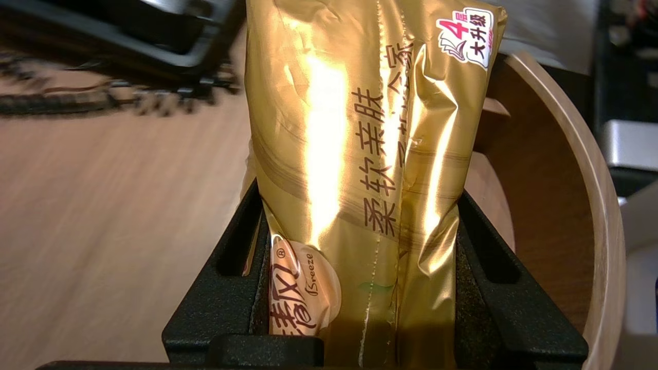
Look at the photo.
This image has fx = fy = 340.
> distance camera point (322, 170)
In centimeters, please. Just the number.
7.3
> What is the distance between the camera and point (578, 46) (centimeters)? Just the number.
50.1
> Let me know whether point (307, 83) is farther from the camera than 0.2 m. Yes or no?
No
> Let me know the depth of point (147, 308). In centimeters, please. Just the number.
21.2
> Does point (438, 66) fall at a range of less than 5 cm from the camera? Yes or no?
No
